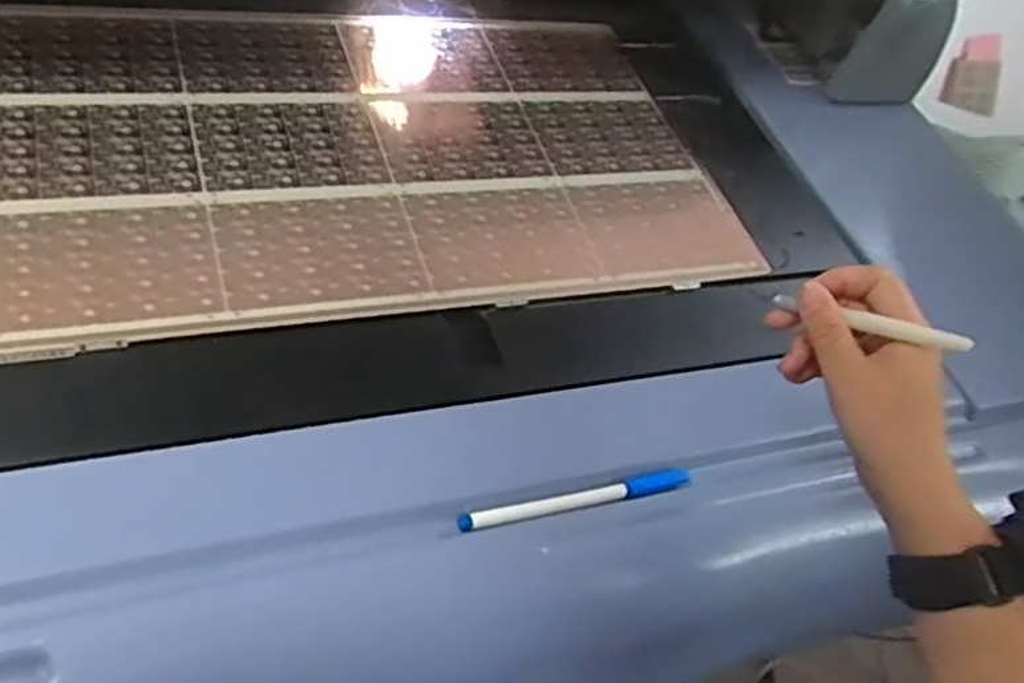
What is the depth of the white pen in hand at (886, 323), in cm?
45.5
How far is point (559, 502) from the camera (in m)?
0.521
